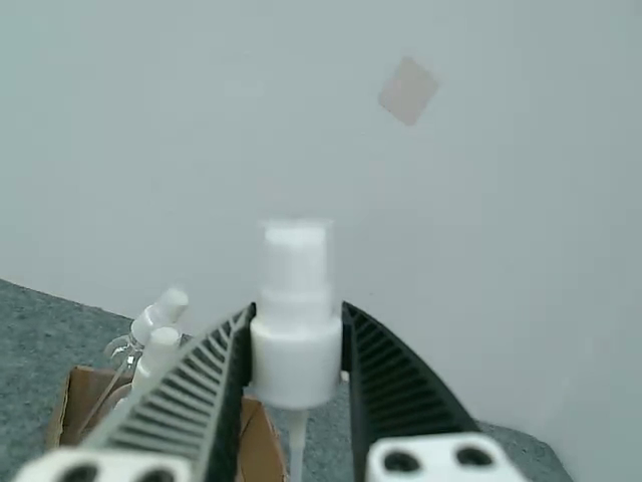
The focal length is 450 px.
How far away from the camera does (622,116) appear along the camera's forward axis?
0.619 meters

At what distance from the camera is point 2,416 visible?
36.8cm

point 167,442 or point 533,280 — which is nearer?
point 167,442

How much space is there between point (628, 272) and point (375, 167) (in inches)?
18.48

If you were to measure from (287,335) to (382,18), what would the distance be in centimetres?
49.6

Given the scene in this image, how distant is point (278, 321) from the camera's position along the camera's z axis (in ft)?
0.386

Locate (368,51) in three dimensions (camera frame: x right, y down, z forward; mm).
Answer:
(57, -225, 527)

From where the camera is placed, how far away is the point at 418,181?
1.970 feet

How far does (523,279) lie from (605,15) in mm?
368

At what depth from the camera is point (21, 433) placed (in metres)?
0.364

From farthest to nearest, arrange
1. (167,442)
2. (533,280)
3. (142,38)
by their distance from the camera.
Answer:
1. (533,280)
2. (142,38)
3. (167,442)

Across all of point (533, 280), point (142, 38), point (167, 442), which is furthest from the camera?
point (533, 280)

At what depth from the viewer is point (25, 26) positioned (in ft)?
1.499

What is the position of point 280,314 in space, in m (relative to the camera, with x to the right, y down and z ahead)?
(-0.010, 0.018, 0.117)

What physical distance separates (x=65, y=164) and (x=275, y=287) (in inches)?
19.43

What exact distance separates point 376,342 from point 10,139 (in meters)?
0.540

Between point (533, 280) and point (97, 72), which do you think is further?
point (533, 280)

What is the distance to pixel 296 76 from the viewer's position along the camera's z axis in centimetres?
52.3

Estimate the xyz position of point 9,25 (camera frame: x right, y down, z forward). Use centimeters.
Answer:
(-31.4, -22.2, 45.3)

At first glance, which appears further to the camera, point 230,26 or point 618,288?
point 618,288

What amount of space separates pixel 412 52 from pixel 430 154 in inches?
4.97

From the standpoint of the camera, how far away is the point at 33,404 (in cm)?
39.3

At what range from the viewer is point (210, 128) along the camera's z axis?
528 millimetres
